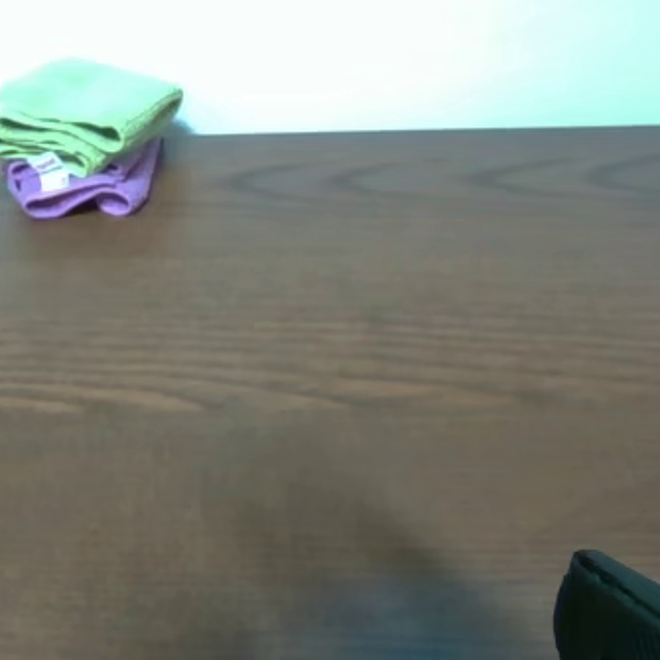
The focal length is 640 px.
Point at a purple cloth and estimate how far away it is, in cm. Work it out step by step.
Position in the image: (117, 188)
Opposite edges: (14, 196), (153, 175)
Size in the image = √((153 - 14)² + (196 - 175)²) = 141 px
Physical size ≈ 10.4 cm
Depth = focal length × physical size / size in the image = 640 × 10.4 / 141 = 47.2 cm
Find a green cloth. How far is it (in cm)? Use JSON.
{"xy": [81, 109], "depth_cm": 46.6}
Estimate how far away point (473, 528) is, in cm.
26.9
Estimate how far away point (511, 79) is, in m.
0.586
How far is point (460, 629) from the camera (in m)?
0.237
